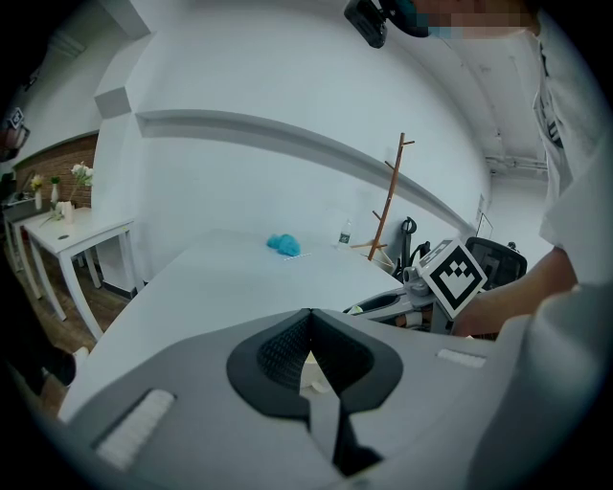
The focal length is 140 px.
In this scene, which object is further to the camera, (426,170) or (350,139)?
(426,170)

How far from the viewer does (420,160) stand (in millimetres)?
1039

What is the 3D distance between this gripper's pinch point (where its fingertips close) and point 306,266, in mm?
515

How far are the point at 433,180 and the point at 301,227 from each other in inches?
57.11

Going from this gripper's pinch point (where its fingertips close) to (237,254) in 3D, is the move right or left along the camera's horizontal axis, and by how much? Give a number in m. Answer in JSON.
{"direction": "left", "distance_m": 0.308}

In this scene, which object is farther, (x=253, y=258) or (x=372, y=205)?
(x=372, y=205)

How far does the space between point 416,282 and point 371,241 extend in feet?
3.997

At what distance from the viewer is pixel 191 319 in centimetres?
23.1

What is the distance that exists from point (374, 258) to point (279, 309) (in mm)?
1151

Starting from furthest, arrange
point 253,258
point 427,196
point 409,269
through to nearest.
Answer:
point 427,196 → point 253,258 → point 409,269

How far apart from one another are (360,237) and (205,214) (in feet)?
4.083

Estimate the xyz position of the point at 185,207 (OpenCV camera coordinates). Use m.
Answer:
(-0.844, -0.247, 0.799)

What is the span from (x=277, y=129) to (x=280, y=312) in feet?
3.418

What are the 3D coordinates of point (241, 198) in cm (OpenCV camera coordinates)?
(-44.8, -30.0, 89.7)

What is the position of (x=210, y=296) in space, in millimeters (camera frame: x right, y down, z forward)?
(-249, 135, 312)

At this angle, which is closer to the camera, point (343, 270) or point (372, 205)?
point (343, 270)

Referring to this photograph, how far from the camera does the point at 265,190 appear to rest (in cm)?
92.6

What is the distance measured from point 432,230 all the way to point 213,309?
89.55 inches

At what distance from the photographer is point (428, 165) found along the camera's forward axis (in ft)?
3.538

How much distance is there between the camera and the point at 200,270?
1.295ft

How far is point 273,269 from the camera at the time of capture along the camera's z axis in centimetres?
52.9

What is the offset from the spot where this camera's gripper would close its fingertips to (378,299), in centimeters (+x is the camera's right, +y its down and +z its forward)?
(10.6, 3.8, 10.2)

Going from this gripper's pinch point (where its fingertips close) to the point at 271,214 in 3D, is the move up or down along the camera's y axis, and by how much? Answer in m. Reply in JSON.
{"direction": "up", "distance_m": 0.253}

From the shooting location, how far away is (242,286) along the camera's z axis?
0.389m

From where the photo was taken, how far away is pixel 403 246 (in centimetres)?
120.1

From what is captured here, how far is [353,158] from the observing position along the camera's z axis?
40.00 inches

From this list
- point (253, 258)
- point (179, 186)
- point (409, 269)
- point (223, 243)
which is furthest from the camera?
point (179, 186)
